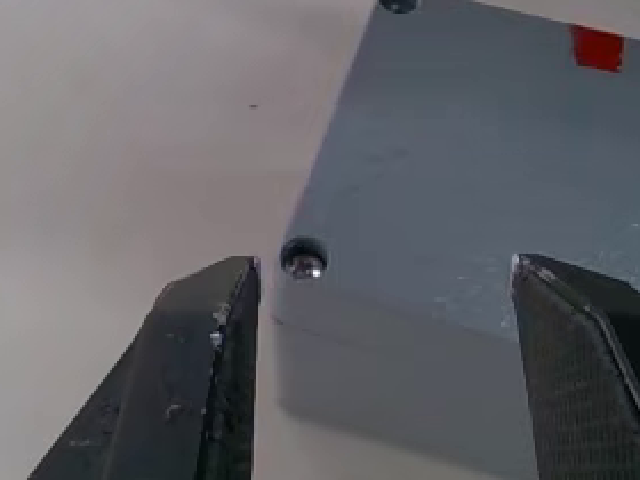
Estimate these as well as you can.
Operator: I need to know: is the surface at (x=556, y=209) over 330mm from the camera? Reply YES or NO.
Robot: NO
Operator: Determine the distance from the surface at (x=360, y=142) to the surface at (x=556, y=60).
Robot: 45mm
Operator: What's the straight distance from the surface at (x=629, y=53) over to the surface at (x=590, y=241)?
Robot: 47mm
Operator: How much distance separates the camera from the surface at (x=181, y=332)?
Robot: 75mm
Operator: distance from camera to the surface at (x=565, y=458)?
Robot: 85mm
Operator: depth of the surface at (x=629, y=53)
Robot: 177mm
Operator: How far do you reckon the surface at (x=556, y=209) is from the surface at (x=565, y=458)?
Robot: 78mm
